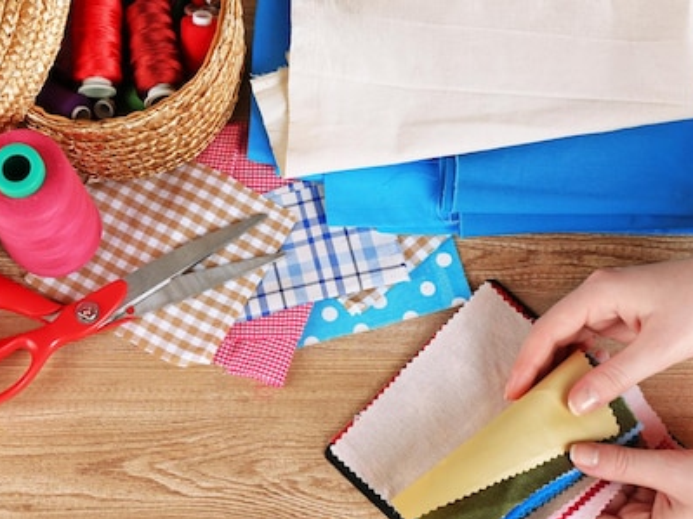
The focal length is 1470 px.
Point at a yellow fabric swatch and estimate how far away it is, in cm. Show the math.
Position in the image: (511, 443)
Endpoints: (398, 511), (589, 368)
Size in the image = √((589 - 398)² + (511 - 368)²) = 239 px
Physical size ≈ 13.3 cm
Depth = focal length × physical size / size in the image = 1470 × 13.3 / 239 = 81.8 cm
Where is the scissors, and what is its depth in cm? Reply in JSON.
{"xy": [58, 315], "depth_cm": 87.5}
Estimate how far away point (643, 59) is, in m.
0.898
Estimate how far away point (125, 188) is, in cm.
92.2
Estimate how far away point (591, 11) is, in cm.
91.0
